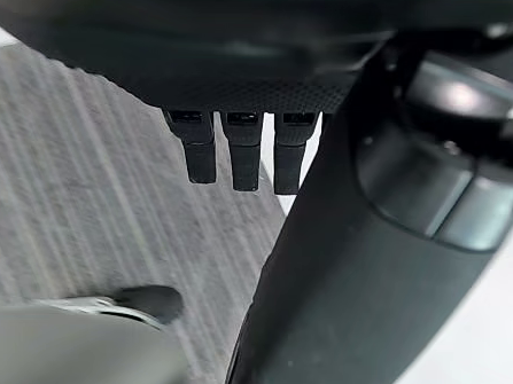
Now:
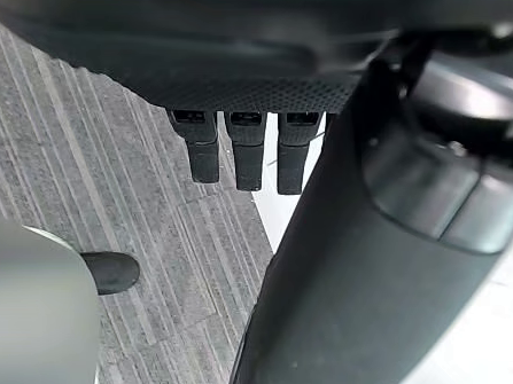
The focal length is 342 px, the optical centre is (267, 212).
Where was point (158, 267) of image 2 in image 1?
[200, 298]
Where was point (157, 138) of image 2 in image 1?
hidden
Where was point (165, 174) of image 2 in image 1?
[202, 205]
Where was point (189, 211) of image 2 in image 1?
[227, 240]
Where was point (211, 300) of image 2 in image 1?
hidden
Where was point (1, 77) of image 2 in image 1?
[49, 127]
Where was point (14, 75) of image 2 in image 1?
[60, 124]
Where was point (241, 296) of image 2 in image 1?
hidden
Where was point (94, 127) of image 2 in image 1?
[134, 166]
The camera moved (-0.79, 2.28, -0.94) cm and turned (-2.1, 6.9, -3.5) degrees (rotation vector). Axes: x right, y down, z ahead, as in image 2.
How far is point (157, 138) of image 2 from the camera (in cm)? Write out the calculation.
Match in image 1: hidden, so can't triangulate
Depth by eye ≈ 61.9 cm
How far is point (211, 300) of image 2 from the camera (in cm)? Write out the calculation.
Match in image 1: hidden, so can't triangulate
Depth by eye ≈ 62.3 cm
